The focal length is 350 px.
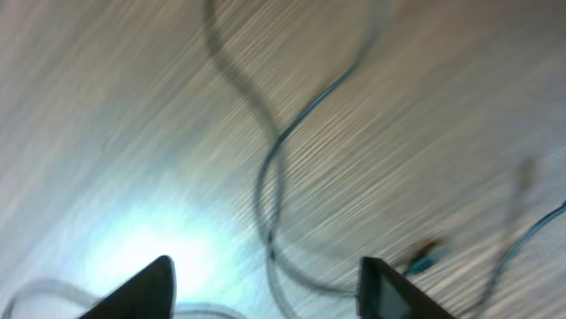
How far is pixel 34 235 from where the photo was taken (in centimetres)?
39.0

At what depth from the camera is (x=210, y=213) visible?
12.58 inches

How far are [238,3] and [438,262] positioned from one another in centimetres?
26.4

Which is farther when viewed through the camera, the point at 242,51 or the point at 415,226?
the point at 242,51

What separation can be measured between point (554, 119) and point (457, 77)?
2.64 inches

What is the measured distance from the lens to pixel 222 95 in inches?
12.04

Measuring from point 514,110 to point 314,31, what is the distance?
0.508 ft

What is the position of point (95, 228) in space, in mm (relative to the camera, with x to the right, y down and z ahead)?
(-198, 72, 362)

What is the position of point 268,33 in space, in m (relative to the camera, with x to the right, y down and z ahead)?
(-0.012, -0.106, 0.288)

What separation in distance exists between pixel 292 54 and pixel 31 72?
11.84 inches

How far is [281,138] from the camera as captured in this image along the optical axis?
0.963ft

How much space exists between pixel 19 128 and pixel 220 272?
28.7 centimetres

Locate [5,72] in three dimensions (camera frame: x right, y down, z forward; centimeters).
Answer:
(-32.0, -10.0, 38.3)

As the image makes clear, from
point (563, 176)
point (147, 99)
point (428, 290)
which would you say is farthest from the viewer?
point (147, 99)

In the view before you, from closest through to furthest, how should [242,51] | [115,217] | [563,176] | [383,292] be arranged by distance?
[383,292], [563,176], [242,51], [115,217]

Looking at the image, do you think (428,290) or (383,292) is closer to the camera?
(383,292)

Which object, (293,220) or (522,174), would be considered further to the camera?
(293,220)

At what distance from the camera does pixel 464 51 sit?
0.813 ft

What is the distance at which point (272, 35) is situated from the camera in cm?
28.8

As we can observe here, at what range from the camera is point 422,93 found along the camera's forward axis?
0.258 m

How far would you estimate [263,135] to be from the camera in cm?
29.8

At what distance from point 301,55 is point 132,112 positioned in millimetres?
177

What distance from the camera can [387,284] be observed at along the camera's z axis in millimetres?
80
